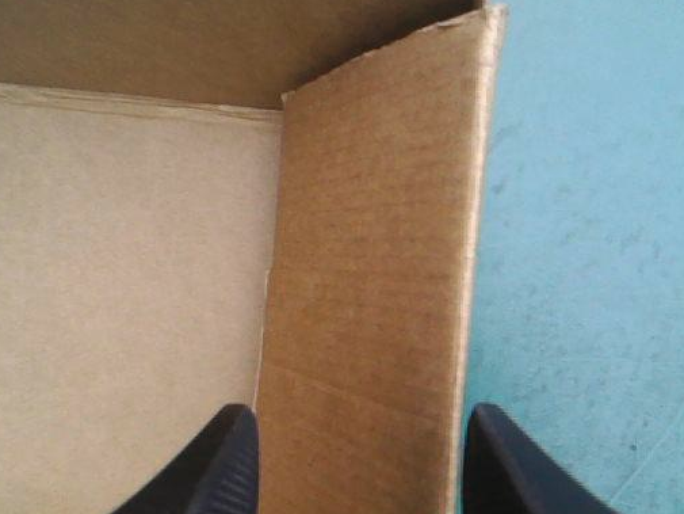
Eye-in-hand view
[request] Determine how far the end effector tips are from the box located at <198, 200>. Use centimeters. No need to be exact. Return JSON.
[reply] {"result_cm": 16}
